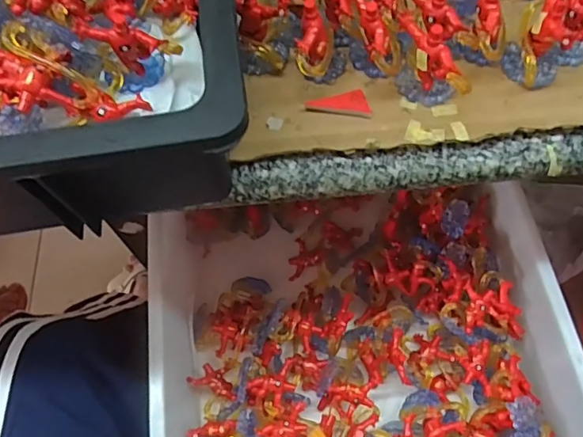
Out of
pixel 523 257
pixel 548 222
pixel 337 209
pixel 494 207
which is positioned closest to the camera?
pixel 523 257

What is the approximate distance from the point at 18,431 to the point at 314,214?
322mm

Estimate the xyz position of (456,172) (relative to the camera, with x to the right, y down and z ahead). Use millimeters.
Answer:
(103, -28, 318)

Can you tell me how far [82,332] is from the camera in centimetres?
57.2

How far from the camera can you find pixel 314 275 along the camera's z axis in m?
0.547

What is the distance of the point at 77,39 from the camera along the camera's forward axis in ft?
0.983

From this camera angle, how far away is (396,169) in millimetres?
320

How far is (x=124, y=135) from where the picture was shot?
214 mm

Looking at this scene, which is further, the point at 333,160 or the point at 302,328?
the point at 302,328

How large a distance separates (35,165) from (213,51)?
0.089 meters

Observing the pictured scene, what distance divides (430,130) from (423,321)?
0.805ft

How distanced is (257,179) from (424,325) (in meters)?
0.274

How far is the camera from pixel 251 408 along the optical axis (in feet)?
1.530

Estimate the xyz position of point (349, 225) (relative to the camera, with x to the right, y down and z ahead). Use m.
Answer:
(0.064, 0.007, 0.567)

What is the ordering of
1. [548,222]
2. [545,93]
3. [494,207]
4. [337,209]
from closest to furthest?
[545,93] → [494,207] → [337,209] → [548,222]

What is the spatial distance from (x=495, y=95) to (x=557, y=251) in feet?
2.583

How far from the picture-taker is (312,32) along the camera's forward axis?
1.022 ft

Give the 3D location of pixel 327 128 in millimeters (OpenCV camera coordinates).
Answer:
(23, -57, 325)

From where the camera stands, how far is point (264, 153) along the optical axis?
0.322 m

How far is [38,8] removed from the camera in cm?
30.8

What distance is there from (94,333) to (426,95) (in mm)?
448

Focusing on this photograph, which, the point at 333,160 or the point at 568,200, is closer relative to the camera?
the point at 333,160

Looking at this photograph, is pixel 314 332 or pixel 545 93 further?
pixel 314 332
